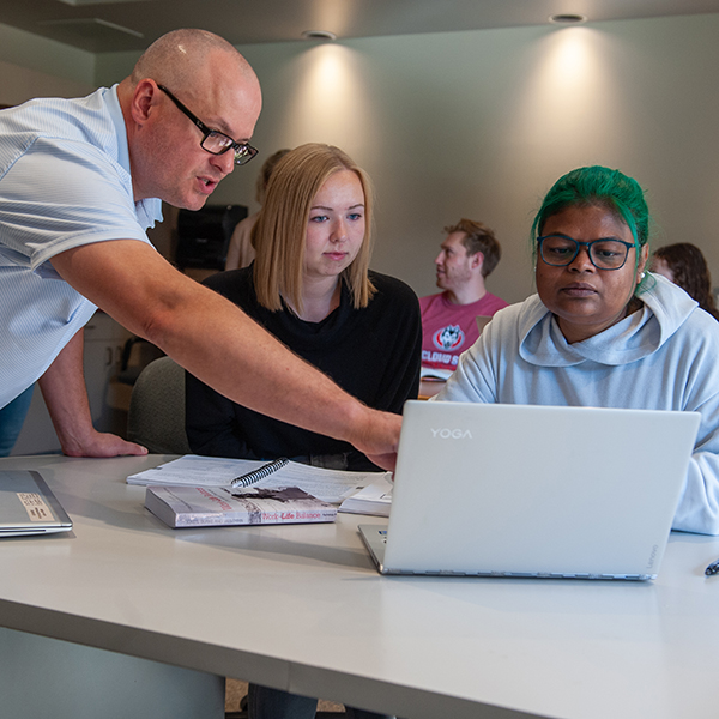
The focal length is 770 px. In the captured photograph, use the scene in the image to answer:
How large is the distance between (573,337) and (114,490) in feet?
2.96

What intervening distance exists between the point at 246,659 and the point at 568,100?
14.4 ft

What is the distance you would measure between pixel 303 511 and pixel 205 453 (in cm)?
67

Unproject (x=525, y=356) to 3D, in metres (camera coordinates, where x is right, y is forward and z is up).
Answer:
(0.33, 1.54, 0.01)

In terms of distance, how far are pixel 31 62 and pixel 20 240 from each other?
4.95 m

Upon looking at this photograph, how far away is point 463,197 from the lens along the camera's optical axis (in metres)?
4.78

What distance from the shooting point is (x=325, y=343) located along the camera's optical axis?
196cm

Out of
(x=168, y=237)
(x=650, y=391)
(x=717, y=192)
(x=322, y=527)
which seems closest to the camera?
(x=322, y=527)

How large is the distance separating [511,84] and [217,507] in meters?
4.12

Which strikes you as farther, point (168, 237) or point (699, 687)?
point (168, 237)

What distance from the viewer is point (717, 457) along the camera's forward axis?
1.22 m

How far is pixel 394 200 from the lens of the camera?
4.94 m

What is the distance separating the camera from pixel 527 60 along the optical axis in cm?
459

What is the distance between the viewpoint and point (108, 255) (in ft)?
3.44

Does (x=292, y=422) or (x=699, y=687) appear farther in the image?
(x=292, y=422)

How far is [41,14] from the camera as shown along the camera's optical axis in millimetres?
4961

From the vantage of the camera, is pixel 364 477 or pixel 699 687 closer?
pixel 699 687

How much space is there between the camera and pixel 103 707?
3.59ft

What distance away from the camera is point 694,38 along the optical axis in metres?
4.22

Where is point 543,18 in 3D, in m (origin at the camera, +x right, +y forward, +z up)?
(1.06, 4.43, 1.96)

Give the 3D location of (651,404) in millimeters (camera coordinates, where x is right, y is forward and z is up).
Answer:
(539, 1421, -83)

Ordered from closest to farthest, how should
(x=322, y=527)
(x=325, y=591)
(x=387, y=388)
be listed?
(x=325, y=591) < (x=322, y=527) < (x=387, y=388)

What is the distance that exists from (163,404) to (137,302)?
106cm
